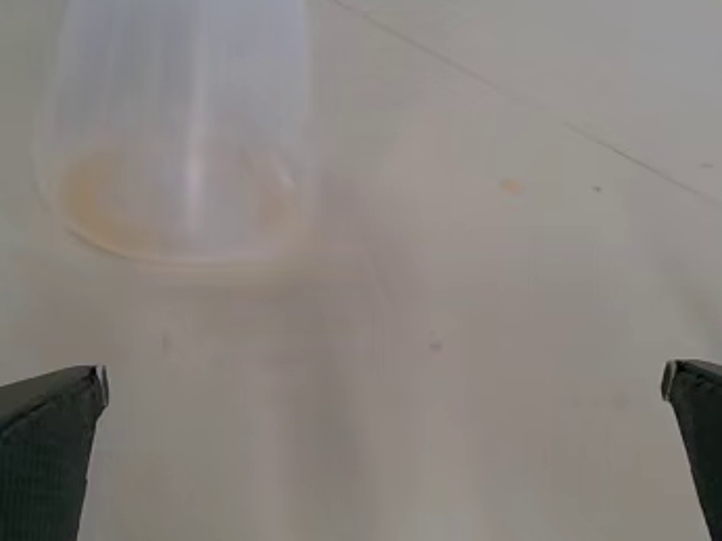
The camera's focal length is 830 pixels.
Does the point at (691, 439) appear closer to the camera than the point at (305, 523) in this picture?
Yep

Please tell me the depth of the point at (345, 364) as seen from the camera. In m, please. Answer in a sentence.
The z-distance from the camera to the point at (345, 364) is 0.231 meters.

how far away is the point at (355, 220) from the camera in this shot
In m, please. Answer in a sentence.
The point at (355, 220) appears at a camera distance of 0.272 meters.

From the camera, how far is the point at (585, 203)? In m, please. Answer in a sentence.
Looking through the camera, the point at (585, 203) is about 0.312 meters away.

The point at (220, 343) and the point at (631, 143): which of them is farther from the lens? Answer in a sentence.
Seen from the camera, of the point at (220, 343) and the point at (631, 143) the further one is the point at (631, 143).

